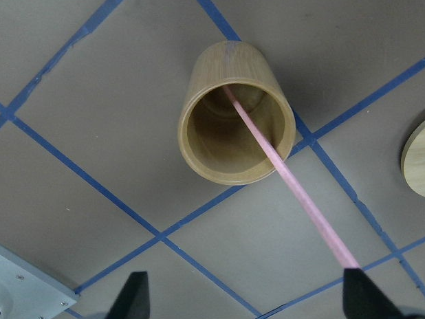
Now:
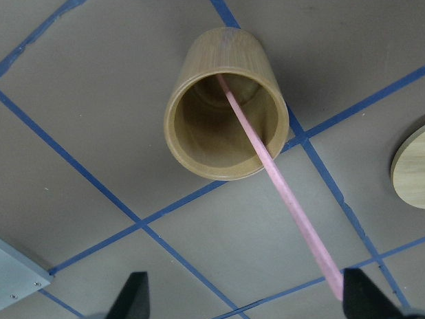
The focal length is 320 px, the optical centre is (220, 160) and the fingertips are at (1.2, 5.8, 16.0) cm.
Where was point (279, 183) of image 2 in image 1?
[291, 182]
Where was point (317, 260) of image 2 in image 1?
[334, 252]
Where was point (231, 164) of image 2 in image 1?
[243, 169]
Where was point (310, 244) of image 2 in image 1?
[326, 237]
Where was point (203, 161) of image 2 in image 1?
[217, 169]
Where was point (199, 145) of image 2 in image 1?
[212, 154]
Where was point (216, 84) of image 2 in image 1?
[223, 95]
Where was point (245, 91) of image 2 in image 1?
[251, 99]
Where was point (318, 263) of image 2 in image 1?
[335, 255]
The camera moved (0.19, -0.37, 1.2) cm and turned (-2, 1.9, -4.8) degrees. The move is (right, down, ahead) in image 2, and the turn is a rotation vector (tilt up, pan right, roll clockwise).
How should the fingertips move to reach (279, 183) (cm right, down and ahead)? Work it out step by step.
Match in image 1: (291, 182)
Lens distortion: small
With the camera's turn undone = (291, 182) rotated by (2, -1.9, 4.8) degrees = (278, 176)
Shift in y = 176 − 183 = -7 px, too small to triangulate
Estimated depth ≈ 20.2 cm
Right of the camera = (x − centre x) × depth ÷ focal length = (279 − 220) × 20.2 ÷ 320 = 3.7 cm
Down from the camera = (y − centre y) × depth ÷ focal length = (183 − 160) × 20.2 ÷ 320 = 1.5 cm
Offset = (right, down, depth) − fingertips = (3.7, 1.5, 20.2) − (1.2, 5.8, 16.0) = (2.5, -4.3, 4.2) cm
Between the fingers? no
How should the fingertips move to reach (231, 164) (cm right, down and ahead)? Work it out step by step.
Match in image 1: (243, 169)
Lens distortion: small
With the camera's turn undone = (243, 169) rotated by (2, -1.9, 4.8) degrees = (232, 159)
Shift in y = 159 − 164 = -5 px, too small to triangulate
Estimated depth ≈ 23.5 cm
Right of the camera = (x − centre x) × depth ÷ focal length = (231 − 220) × 23.5 ÷ 320 = 0.8 cm
Down from the camera = (y − centre y) × depth ÷ focal length = (164 − 160) × 23.5 ÷ 320 = 0.3 cm
Offset = (right, down, depth) − fingertips = (0.8, 0.3, 23.5) − (1.2, 5.8, 16.0) = (-0.4, -5.5, 7.5) cm
Between the fingers? no
